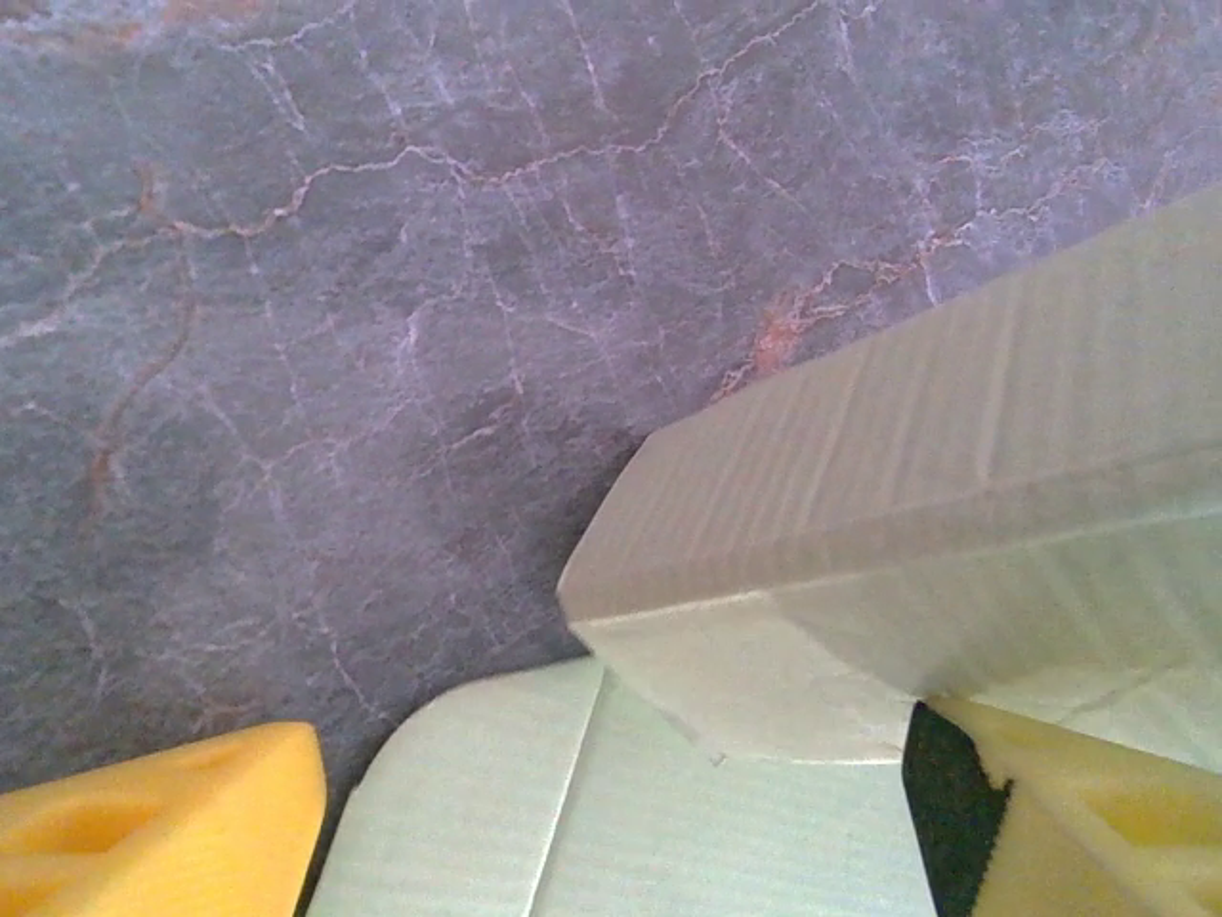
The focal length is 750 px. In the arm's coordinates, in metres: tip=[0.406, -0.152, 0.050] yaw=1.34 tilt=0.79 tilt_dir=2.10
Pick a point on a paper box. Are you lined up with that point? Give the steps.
Paper box: pixel (965, 505)
Spot straight below the gripper: (490, 688)
Error right in the picture ≈ 0.017 m
Error up in the picture ≈ 0.029 m
Picture right, in the arm's axes = (cos(yaw), sin(yaw)) = (cos(1.34), sin(1.34)) = (0.229, 0.973)
Picture up, in the arm's axes = (-sin(yaw), cos(yaw)) = (-0.973, 0.229)
Move = error right · picture right + error up · picture up = 0.017 · (0.229, 0.973) + 0.029 · (-0.973, 0.229) = (-0.024, 0.023) m
Target = tip + move = (0.406, -0.152) + (-0.024, 0.023) = (0.382, -0.129) m
Length of the move = √((-0.024)² + 0.023²) = 0.033 m
Lined up (within 0.02 m)? 0.033 ≥ 0.02, so no
